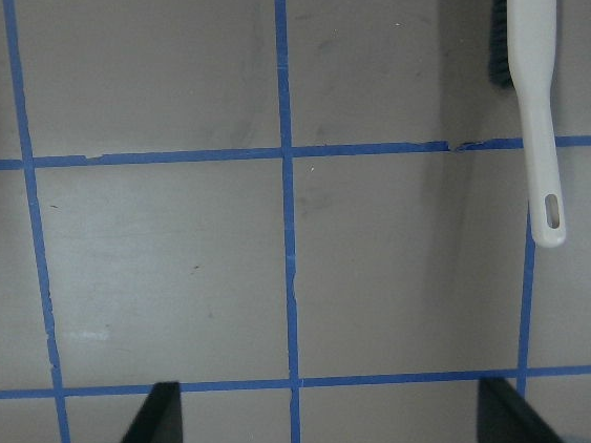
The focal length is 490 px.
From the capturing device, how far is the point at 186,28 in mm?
433

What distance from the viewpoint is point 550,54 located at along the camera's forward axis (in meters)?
0.393

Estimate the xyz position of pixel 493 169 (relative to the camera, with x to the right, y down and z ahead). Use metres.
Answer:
(0.191, -0.050, 0.465)

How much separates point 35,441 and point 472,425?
0.470 m

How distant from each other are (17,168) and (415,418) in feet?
1.557

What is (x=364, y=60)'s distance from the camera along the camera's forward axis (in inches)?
17.38

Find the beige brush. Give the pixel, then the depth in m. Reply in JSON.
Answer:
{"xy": [535, 77], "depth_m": 0.393}

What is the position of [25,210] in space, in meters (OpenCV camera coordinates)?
(-0.260, -0.011, 0.466)

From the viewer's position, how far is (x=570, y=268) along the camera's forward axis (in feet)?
1.602

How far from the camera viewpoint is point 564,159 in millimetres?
464

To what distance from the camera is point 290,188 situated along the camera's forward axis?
1.529 ft

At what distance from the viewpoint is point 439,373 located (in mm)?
511

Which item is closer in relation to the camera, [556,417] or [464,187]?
[464,187]

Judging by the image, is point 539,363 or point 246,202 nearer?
point 246,202

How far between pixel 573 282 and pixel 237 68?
394mm

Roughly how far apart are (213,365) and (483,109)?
368 mm

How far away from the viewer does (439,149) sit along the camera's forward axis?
18.12 inches
